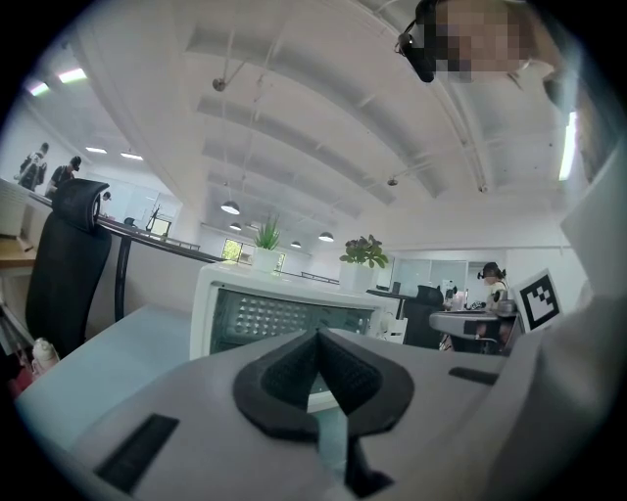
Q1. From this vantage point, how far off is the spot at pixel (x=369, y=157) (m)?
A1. 2.785 metres

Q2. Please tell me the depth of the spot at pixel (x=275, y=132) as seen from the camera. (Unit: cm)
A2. 255.8 centimetres

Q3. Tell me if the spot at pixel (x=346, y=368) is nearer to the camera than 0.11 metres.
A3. Yes

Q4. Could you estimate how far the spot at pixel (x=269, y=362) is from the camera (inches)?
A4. 2.4 inches

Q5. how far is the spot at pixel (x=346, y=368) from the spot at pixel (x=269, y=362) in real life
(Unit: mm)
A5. 44 millimetres

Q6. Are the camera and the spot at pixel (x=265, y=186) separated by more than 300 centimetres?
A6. Yes

